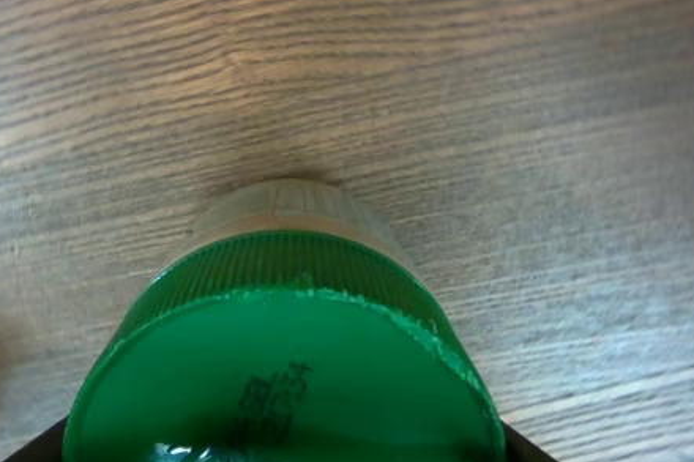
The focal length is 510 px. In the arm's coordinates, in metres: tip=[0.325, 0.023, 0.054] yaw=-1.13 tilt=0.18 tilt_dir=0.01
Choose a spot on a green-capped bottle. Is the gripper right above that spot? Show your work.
Green-capped bottle: pixel (283, 410)
Going straight down, the gripper lands at: (282, 434)
Offset right in the image: about -0.001 m
Offset up in the image: about 0.017 m
Image right, in the arm's axes = (cos(yaw), sin(yaw)) = (cos(-1.13), sin(-1.13)) = (0.427, -0.904)
Image up, in the arm's axes = (-sin(yaw), cos(yaw)) = (0.904, 0.427)
Move = offset right * image right + offset up * image up = -0.001 * (0.427, -0.904) + 0.017 * (0.904, 0.427) = (0.015, 0.008) m
Target = tip + move = (0.325, 0.023) + (0.015, 0.008) = (0.340, 0.031) m
Distance to move = sqrt(0.015^2 + 0.008^2) = 0.017 m
Lined up (within 0.02 m)? 0.017 < 0.02, so yes
